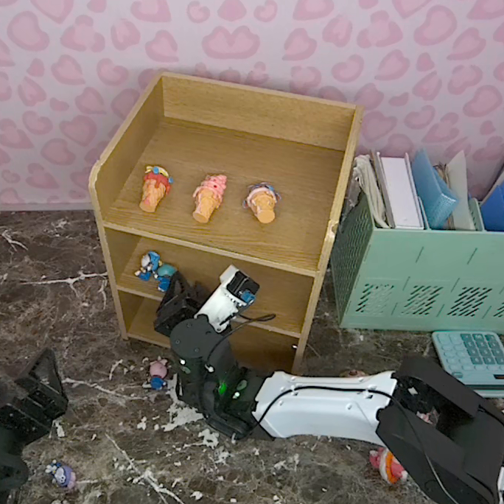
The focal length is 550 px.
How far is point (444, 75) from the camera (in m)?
1.037
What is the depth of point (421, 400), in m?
0.545
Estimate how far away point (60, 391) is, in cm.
64.0
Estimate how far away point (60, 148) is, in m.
1.158
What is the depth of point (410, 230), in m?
0.826
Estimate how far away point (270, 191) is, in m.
0.756
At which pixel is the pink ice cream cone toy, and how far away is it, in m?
(206, 197), 0.757 m
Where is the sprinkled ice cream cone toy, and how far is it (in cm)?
(158, 183), 77.2 cm
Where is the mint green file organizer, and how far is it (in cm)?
(387, 278), 90.9 cm
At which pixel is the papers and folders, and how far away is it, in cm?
(410, 191), 88.1 cm
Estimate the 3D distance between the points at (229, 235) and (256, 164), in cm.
14.8
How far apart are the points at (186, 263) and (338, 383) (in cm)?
38.8
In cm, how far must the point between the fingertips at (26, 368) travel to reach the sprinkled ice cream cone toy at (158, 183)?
30.2
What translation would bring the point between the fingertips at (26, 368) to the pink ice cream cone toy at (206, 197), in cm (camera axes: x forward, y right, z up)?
5.0, 23.1, 22.4
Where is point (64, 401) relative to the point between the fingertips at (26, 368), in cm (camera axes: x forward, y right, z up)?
-7.4, 6.6, -2.3
